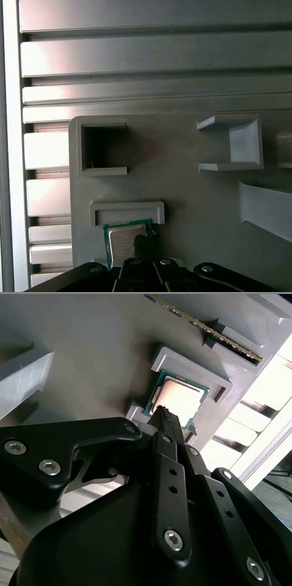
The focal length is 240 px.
Input: Does the surface at (115, 165) fall at a range of less than 40 cm from the camera?
Output: yes
Input: So how far is the shallow grey holder seen at (126, 211) from the surface at (253, 267)? No need to be exact.
Output: Roughly 12 cm.
Input: Quick one: depth of the cpu seen at (123, 238)? No need to be exact.
Output: It's 18 cm away.
Input: Find the depth of the shallow grey holder seen at (126, 211). No need to be exact.
Output: It's about 19 cm away.
Input: What's the distance to the surface at (242, 180) from the camera position? No need to be exact.
Output: Its depth is about 21 cm.
Input: If you measured straight from the surface at (48, 235) to the cpu seen at (123, 238) with a ruler, what would you get? No need to be exact.
Output: Best guess: 7 cm.
